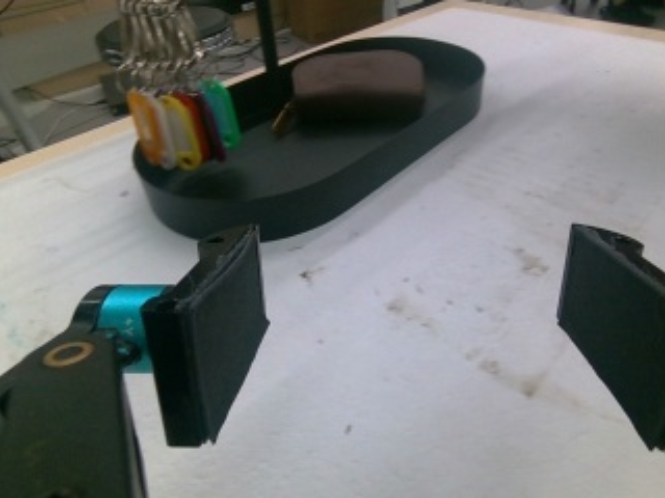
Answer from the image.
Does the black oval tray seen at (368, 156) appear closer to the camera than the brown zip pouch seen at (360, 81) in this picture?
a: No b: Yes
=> b
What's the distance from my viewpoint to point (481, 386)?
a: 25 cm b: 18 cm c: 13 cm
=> b
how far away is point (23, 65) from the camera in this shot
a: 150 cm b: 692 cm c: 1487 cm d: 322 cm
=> a
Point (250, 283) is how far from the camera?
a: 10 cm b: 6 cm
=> a
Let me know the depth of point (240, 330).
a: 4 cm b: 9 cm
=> b
